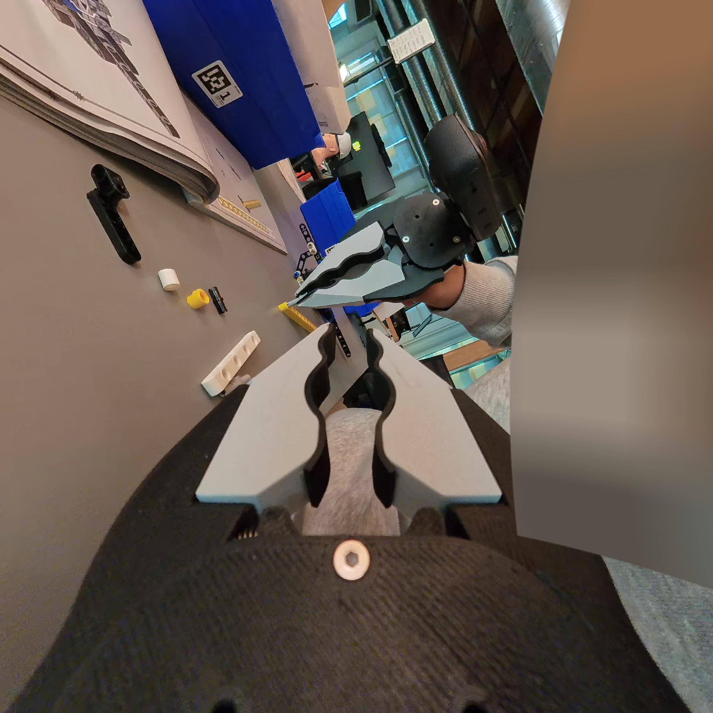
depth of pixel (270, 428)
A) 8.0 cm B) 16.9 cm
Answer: A)
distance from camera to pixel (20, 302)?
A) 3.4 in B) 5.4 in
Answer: A)
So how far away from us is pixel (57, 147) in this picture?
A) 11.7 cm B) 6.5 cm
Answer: A)
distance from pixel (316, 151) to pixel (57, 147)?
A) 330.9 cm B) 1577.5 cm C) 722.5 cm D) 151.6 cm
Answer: A)
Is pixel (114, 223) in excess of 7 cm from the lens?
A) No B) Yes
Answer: B)
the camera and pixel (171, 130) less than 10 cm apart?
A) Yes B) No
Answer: B)
